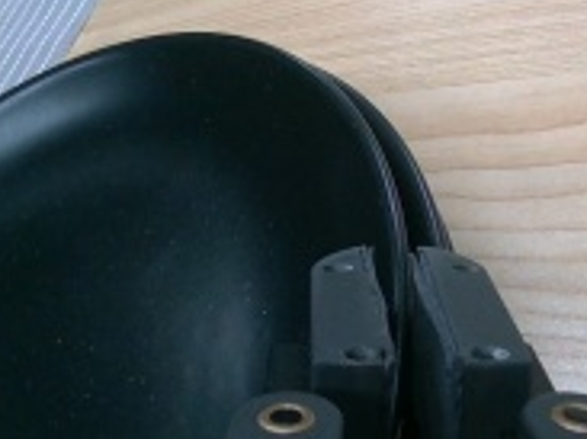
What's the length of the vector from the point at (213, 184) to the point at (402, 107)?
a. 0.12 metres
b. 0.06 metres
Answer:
b.
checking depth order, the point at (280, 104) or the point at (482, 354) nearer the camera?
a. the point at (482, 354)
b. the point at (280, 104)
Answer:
a.
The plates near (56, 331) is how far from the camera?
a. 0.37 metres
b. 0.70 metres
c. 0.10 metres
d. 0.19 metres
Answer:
d.
